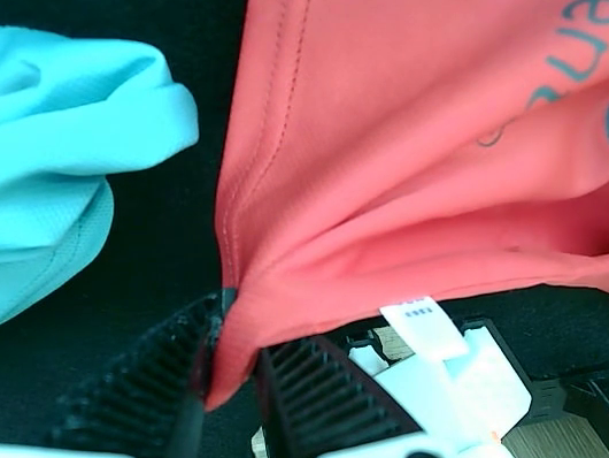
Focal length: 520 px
Prompt: is the spot at pixel (199,144) behind the spot at pixel (266,341) depth-wise
Response: Yes.

Prompt: Which is closer to where the photo was taken from, the spot at pixel (191,176) or the spot at pixel (78,365)?
Response: The spot at pixel (191,176) is nearer.

Prompt: Is the spot at pixel (126,208) at a shallower depth than the spot at pixel (290,403)?
Response: No.

Prompt: What's the camera's distance to the spot at pixel (99,402)?
Response: Its depth is about 88mm.

